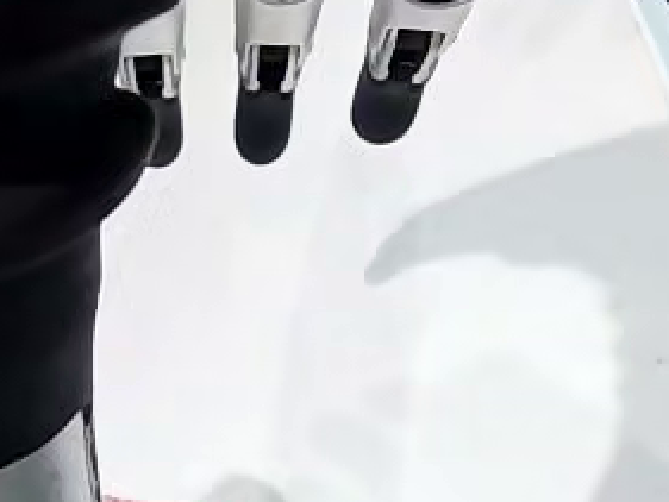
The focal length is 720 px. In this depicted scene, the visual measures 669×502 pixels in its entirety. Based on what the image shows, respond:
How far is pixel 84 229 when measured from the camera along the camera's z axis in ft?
0.188

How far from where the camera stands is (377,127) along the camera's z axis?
0.562ft

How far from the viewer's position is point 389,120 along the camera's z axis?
16.4 centimetres

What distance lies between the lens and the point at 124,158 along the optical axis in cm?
6.0
